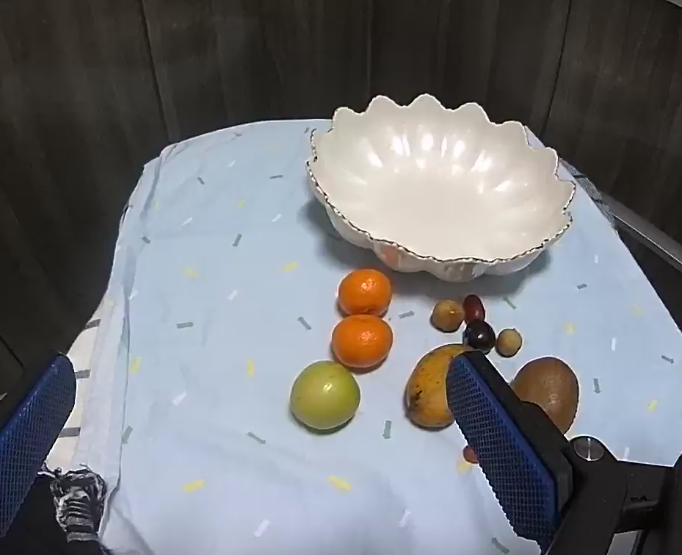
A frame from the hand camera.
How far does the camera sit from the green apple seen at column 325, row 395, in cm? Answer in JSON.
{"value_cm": 29.4}
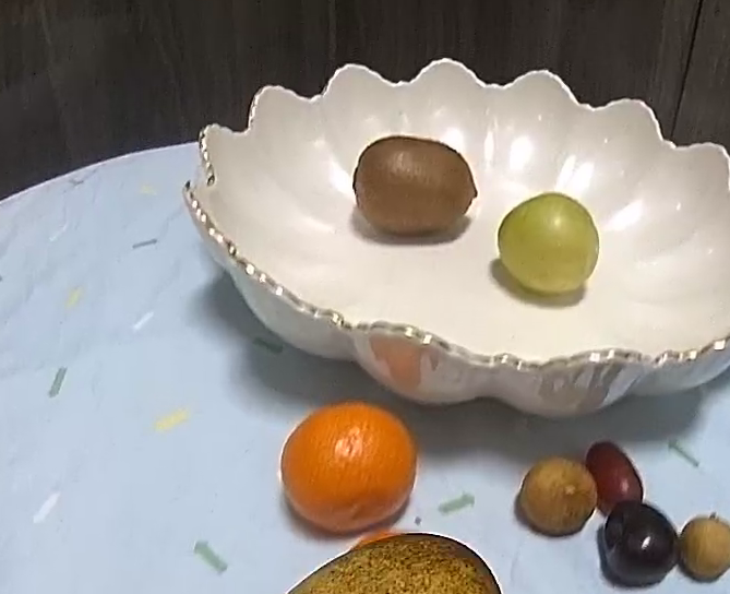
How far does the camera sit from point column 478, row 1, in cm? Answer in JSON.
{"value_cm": 59.0}
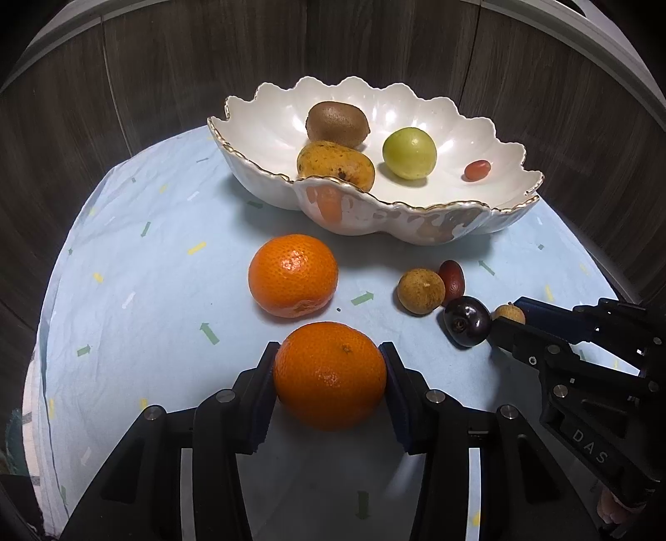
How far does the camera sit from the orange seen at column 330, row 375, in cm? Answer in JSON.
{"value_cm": 8.4}
